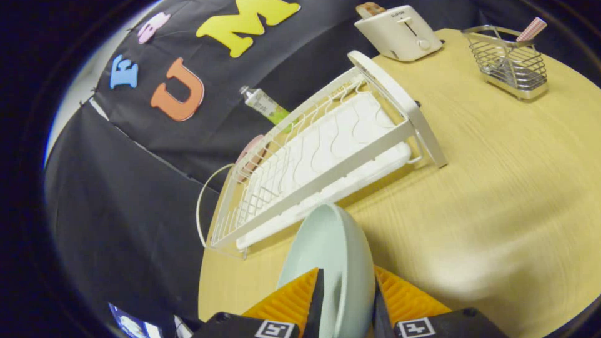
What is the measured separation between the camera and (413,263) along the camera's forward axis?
132mm

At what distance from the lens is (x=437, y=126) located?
8.36 inches

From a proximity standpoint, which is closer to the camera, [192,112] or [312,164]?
[312,164]

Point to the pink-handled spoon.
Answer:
(531, 29)

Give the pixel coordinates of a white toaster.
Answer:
[398, 34]

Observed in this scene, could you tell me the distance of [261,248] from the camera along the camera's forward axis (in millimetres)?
334

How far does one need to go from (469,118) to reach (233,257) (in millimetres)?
515

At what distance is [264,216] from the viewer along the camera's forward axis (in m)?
0.247

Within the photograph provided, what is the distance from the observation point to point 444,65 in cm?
29.0

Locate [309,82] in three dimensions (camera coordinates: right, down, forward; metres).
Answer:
(0.017, -0.392, 0.724)

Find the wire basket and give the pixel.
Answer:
(509, 64)

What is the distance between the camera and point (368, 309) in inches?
3.02

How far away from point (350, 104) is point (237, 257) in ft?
1.447

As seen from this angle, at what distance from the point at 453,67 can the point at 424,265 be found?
41.7 cm

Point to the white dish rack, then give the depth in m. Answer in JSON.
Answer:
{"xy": [320, 160], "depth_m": 0.343}

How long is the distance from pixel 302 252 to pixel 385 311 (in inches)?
6.18

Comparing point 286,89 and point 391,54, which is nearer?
point 391,54

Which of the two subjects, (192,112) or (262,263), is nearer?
(262,263)

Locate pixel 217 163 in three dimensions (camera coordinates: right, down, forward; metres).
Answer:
(-0.457, -0.046, 1.038)

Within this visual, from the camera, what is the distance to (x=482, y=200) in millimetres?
118

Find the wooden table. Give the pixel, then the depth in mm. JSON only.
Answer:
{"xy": [501, 198], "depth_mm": 102}

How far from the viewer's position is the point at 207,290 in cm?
44.4

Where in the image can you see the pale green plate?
[333,260]
